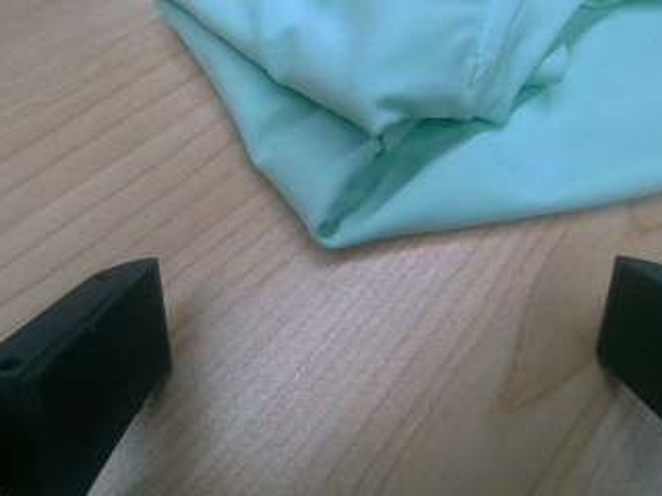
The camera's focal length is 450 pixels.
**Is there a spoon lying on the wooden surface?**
No, there isn't.

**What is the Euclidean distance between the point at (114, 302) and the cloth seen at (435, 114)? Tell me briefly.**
Looks like 0.074 m.

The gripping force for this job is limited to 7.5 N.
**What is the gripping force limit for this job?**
The gripping force limit is 7.5 N.

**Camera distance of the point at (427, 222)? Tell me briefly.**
0.107 m.

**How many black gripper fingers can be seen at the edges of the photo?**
Two black gripper fingers can be seen.

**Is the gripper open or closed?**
It is open.

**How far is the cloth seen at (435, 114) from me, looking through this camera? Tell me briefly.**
It's roughly 0.099 m from the lens.

